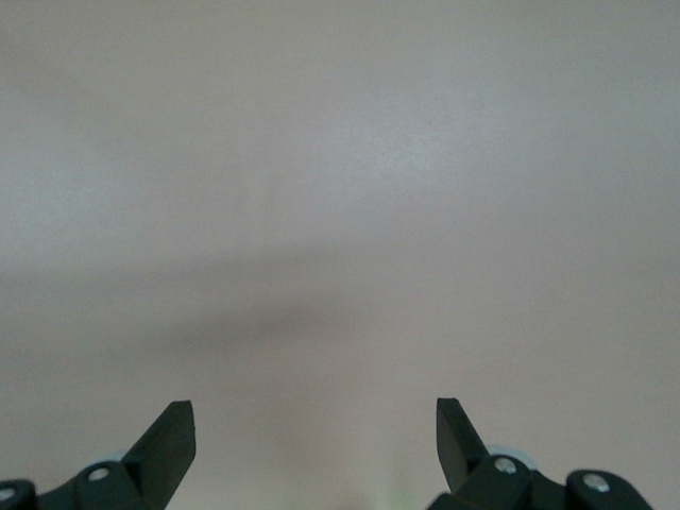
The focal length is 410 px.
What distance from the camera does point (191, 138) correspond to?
611 mm

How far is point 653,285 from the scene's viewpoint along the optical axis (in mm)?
637

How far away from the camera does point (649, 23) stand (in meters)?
0.576

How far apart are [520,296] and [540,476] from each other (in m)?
0.582

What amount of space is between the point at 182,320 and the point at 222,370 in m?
0.105

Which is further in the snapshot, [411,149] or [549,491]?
[411,149]

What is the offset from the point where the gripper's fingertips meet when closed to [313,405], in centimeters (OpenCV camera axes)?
(-3.7, 18.7, 51.6)

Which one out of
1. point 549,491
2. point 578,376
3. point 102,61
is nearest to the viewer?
point 549,491

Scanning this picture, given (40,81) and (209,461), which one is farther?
(209,461)

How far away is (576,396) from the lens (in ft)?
2.195

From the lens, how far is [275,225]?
0.633m

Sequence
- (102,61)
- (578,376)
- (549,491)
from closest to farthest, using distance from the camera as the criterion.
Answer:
1. (549,491)
2. (102,61)
3. (578,376)

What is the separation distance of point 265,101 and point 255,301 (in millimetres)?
304

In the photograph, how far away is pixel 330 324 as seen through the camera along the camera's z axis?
0.656 metres

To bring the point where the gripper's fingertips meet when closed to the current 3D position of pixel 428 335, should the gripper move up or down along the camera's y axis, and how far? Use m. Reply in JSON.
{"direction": "down", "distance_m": 0.066}

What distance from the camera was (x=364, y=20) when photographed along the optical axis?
1.903 feet

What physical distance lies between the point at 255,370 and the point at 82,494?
594 mm

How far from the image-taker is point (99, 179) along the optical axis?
623 mm

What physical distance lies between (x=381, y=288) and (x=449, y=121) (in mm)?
270

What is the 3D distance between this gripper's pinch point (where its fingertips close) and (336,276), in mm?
481

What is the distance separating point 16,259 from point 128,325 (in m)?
0.201

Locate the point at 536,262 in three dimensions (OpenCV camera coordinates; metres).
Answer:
(0.300, 0.010, 0.635)

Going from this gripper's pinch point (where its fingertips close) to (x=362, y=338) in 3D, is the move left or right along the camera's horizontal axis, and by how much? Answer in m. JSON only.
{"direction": "right", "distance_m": 0.043}

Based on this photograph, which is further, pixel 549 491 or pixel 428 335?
pixel 428 335

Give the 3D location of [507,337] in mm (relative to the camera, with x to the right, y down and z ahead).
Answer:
(263, 129, 655)

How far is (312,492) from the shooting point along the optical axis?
0.708m

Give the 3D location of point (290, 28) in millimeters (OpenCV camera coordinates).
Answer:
(-74, -327, 584)
